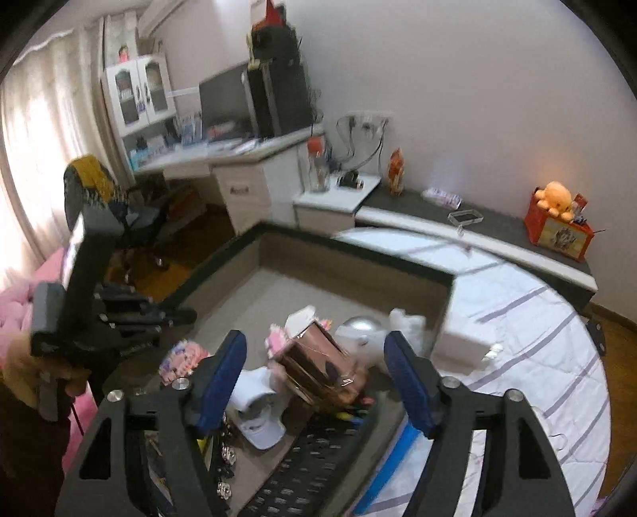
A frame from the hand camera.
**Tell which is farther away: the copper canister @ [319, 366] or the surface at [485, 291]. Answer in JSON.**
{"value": "surface at [485, 291]"}

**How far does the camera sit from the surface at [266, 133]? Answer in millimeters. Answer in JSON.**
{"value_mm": 965}

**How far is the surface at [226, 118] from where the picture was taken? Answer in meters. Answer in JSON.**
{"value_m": 1.198}

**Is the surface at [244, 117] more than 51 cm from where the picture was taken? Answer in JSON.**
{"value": true}

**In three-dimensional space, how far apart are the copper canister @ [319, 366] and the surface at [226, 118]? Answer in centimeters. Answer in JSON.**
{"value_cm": 153.3}

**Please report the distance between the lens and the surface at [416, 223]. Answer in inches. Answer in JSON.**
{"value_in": 35.0}

